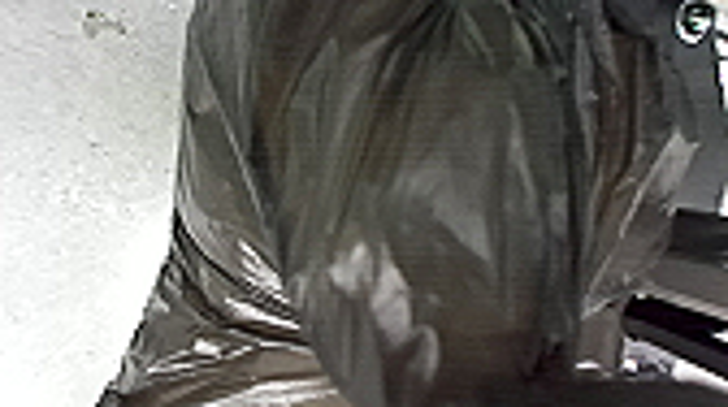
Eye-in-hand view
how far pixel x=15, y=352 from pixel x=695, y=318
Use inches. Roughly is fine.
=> 33 in.
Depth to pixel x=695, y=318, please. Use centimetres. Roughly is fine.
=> 24 cm.
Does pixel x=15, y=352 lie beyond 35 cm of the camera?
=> Yes.
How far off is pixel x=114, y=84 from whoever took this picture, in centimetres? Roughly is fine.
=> 59 cm.
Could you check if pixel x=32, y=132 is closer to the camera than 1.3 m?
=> Yes.
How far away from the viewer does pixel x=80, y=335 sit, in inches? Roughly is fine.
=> 24 in.
